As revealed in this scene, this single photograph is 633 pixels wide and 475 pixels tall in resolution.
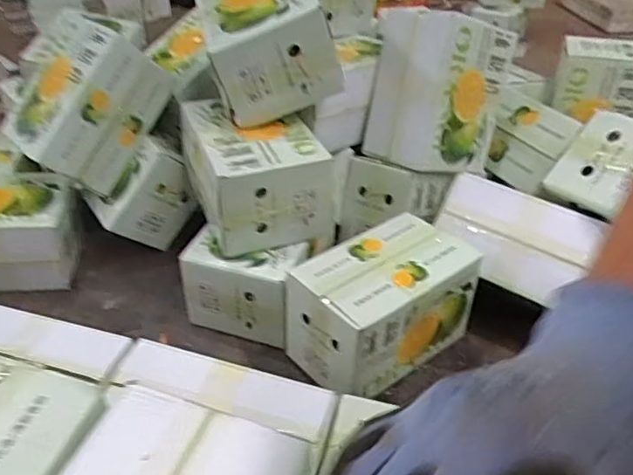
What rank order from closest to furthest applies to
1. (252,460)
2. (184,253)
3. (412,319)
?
1. (252,460)
2. (412,319)
3. (184,253)

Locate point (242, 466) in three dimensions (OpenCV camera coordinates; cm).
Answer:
(-5.0, 15.4, 38.1)

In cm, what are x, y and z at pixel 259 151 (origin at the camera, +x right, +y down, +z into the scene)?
(-8.9, -13.4, 88.7)

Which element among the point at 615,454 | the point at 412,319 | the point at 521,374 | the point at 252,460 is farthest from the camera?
the point at 412,319

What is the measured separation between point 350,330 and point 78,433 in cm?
43.1

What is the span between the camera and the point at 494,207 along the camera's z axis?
0.972 metres

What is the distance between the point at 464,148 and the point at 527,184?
131 mm

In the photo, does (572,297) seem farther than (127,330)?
No

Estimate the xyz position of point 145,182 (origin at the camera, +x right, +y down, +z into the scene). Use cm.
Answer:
(-32.4, -10.3, 106.7)

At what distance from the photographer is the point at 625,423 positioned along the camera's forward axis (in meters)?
0.227

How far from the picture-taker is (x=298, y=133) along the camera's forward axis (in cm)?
94.0

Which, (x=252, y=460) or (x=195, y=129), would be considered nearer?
(x=252, y=460)

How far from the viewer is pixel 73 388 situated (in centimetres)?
42.7

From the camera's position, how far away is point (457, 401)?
237 mm

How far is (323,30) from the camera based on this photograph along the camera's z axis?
2.849 ft

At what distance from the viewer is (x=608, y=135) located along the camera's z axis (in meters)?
0.932

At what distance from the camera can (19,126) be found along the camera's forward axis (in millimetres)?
1016

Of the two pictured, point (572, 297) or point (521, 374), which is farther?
point (572, 297)

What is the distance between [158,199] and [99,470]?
779 mm

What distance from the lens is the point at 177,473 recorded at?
1.228 ft

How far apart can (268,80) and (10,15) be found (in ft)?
4.678

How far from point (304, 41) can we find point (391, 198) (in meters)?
0.333

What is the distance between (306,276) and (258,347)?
200 millimetres
